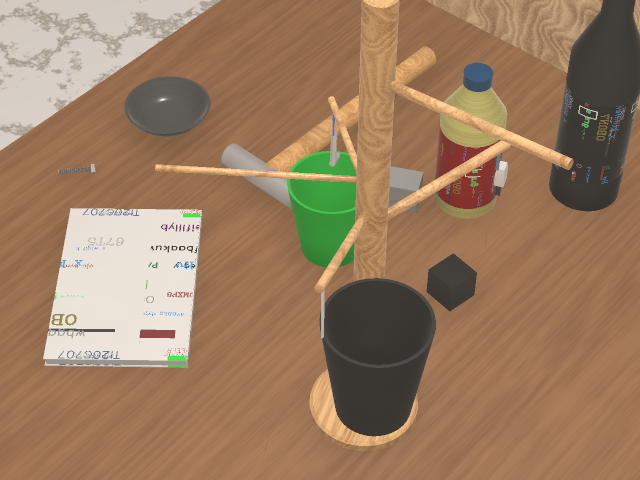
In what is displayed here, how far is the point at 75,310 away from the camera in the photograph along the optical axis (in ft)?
4.786

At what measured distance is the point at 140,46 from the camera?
10.635 ft

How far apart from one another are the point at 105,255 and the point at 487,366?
0.410 metres

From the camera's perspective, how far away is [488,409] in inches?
54.74

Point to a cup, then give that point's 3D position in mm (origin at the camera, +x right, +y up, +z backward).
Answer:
(323, 196), at (4, 46, -1529)

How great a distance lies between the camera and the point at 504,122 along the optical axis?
1.486 meters

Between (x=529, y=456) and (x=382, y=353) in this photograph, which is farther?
(x=529, y=456)

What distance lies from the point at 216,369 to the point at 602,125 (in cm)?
46.2

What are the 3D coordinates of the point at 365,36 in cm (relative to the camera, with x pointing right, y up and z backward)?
(3.3, 14.7, -104.9)

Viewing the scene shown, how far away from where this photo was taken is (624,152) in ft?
5.010

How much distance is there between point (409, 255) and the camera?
152.6cm

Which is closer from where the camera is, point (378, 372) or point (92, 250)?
point (378, 372)

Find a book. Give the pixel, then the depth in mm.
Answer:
[125,289], 1478 mm

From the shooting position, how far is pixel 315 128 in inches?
63.94

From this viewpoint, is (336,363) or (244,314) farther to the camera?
(244,314)

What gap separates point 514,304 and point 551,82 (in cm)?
35.3

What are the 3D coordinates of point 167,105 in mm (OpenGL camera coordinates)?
(-176, 155, -1680)

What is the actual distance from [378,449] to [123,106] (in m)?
0.557

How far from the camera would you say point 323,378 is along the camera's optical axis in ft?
4.585
